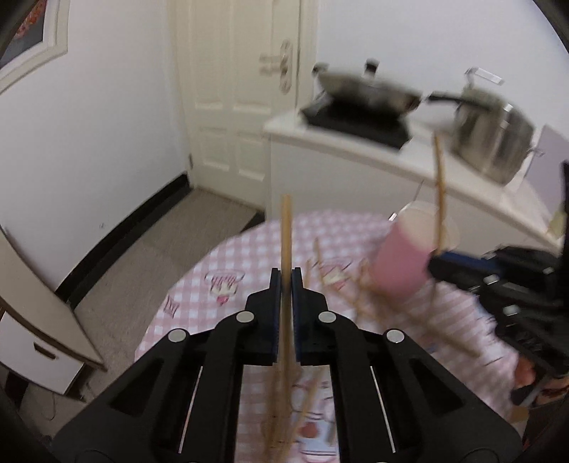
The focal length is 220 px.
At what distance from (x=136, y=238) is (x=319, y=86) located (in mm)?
1397

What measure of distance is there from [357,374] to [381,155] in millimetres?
460

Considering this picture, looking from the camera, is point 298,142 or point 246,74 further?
point 246,74

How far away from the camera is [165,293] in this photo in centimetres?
96.4

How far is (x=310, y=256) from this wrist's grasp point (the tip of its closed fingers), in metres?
0.19

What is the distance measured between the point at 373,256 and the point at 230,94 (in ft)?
3.62

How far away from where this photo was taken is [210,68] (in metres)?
0.95

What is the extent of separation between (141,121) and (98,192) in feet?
1.68

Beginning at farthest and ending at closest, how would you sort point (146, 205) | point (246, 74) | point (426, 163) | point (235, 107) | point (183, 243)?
point (146, 205) > point (183, 243) > point (235, 107) > point (246, 74) > point (426, 163)

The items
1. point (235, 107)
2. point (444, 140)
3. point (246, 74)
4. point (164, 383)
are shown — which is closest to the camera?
point (164, 383)

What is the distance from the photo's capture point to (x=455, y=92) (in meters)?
0.55

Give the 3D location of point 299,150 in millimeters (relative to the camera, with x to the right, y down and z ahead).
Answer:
(32, -165, 508)

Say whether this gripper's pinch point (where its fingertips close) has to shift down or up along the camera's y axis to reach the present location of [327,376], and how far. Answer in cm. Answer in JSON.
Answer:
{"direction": "down", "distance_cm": 13.5}

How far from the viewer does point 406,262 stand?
21.6 centimetres

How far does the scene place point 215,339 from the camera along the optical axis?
0.07 m

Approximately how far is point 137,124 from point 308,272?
4.551ft

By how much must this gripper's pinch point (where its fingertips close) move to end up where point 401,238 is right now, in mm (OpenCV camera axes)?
(125, -14, 86)

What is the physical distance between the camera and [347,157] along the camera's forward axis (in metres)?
0.46

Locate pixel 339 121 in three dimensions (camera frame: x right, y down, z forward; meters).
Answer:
(0.125, -0.230, 0.470)

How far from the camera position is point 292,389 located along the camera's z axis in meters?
0.18

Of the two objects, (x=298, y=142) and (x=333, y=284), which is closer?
(x=333, y=284)

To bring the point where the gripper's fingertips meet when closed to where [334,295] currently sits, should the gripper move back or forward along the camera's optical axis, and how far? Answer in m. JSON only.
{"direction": "forward", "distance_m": 0.138}

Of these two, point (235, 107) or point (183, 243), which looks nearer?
point (235, 107)

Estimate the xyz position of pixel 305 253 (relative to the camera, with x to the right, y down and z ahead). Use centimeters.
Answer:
(2.8, 4.9, 31.9)

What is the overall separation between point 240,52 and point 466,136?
101.8 centimetres

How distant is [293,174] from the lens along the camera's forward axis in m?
0.56

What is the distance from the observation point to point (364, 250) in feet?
1.06
